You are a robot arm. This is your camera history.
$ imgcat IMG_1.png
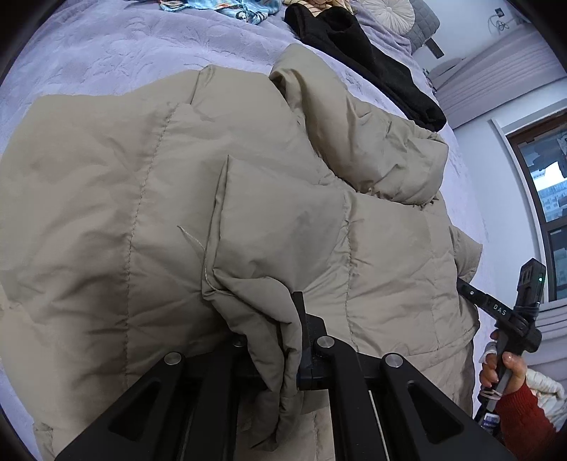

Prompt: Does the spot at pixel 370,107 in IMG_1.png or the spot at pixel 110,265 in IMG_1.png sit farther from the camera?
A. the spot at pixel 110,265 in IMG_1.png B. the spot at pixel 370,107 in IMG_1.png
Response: B

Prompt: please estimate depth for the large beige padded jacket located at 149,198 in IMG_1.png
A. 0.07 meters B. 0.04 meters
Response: A

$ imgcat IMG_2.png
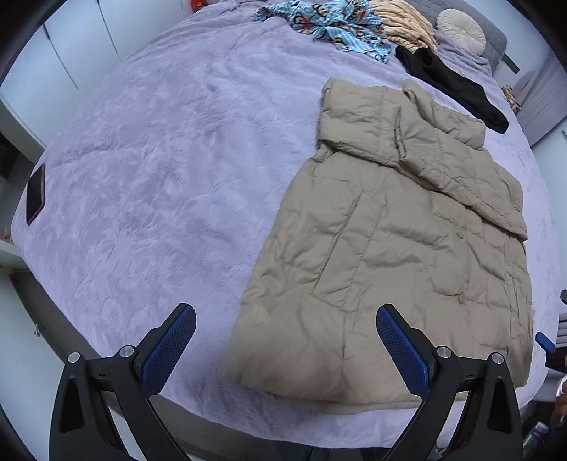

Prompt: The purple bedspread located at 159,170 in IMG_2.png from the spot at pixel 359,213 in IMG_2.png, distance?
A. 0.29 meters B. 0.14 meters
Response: A

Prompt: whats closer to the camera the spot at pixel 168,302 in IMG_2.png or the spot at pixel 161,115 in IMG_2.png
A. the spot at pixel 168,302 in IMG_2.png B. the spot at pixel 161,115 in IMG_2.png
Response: A

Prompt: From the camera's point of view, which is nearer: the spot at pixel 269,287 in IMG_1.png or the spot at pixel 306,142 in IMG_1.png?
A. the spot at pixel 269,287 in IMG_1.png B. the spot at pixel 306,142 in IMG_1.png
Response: A

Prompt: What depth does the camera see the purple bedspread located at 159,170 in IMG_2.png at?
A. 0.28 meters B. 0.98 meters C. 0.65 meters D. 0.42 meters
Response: A

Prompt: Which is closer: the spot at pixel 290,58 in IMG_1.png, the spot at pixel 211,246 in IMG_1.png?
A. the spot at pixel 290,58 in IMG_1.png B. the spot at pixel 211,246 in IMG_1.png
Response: B

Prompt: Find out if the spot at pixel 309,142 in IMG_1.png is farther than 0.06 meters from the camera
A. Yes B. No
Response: A

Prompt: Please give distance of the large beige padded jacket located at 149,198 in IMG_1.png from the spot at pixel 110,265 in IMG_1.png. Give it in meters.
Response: 0.03 meters

